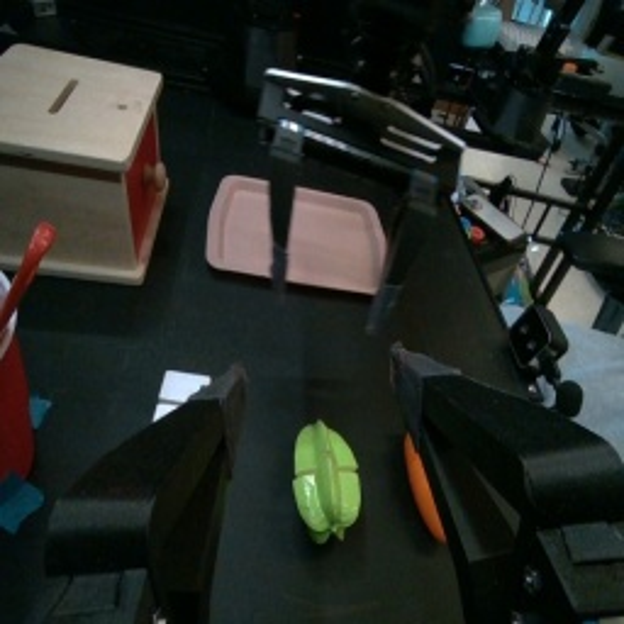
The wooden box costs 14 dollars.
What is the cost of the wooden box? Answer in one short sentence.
The wooden box costs 14 dollars.
Estimate the distance from the camera to the spot at pixel (305, 332). No need to be exact. Tell me briefly.
About 40 cm.
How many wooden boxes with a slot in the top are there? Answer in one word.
One
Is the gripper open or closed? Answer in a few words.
The gripper is open.
In this picture, how far from the camera is the spot at pixel (37, 420)? No need to be exact. Tell me briefly.
30 cm from the camera.
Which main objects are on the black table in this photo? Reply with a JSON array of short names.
["wooden box", "pink tray", "green toy fruit", "orange object", "red container", "white object"]
Is it the spot at pixel (547, 379) or the tray at pixel (301, 232) that's closer to the camera? Tell me briefly.
Closer: the spot at pixel (547, 379)
Depth estimate for the spot at pixel (413, 578), please. No need to be exact. Tell me briefly.
28 cm.
